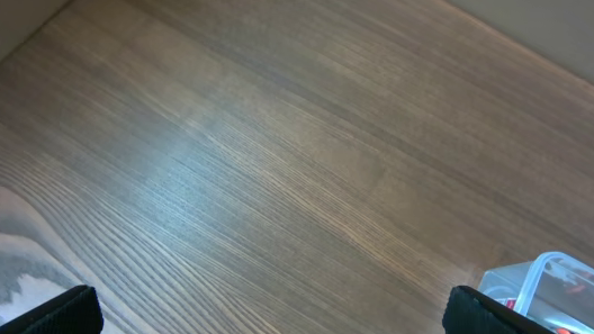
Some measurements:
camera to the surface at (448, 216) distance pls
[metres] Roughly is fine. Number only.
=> 0.44
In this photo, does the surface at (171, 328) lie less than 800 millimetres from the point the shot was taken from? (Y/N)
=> Y
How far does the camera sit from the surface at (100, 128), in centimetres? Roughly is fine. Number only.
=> 42
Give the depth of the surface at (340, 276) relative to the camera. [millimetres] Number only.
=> 400
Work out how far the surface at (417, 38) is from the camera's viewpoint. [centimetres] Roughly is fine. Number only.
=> 52
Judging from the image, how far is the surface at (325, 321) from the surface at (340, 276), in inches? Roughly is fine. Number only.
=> 2
